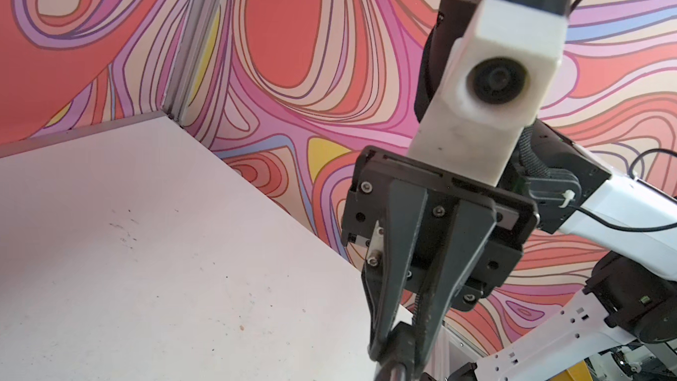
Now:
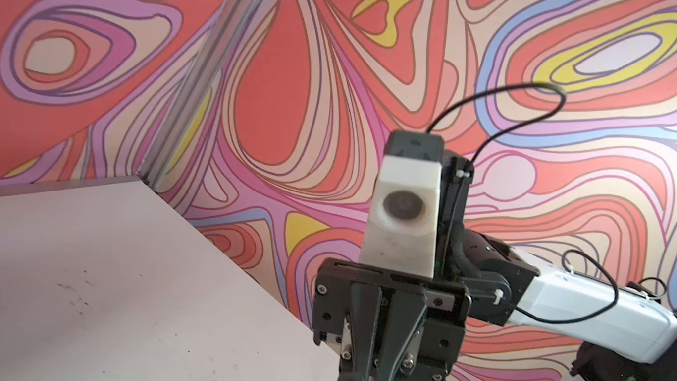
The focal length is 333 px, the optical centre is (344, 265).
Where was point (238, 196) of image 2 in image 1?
[259, 124]
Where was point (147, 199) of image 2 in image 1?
[174, 134]
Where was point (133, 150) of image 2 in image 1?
[154, 84]
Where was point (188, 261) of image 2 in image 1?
[219, 194]
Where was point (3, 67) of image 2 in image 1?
[19, 15]
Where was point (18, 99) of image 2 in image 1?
[40, 47]
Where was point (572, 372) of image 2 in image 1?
[585, 290]
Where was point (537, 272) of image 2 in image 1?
moved
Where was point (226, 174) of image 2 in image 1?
[245, 101]
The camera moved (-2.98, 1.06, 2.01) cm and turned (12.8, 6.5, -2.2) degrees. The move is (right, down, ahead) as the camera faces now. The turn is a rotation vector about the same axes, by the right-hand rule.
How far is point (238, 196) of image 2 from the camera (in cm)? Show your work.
In image 1: (259, 124)
Lens distortion: small, but non-square pixels can throw off triangulation
Depth by eye: about 73.9 cm
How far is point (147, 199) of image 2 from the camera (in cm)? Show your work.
In image 1: (174, 134)
Lens distortion: small, but non-square pixels can throw off triangulation
Depth by eye: about 66.3 cm
